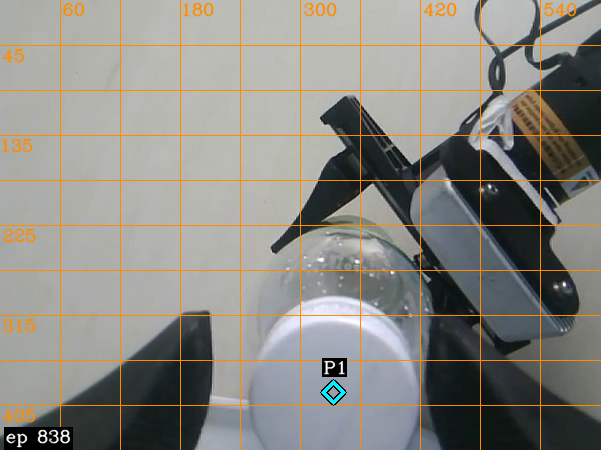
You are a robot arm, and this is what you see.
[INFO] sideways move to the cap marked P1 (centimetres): 0.2 right
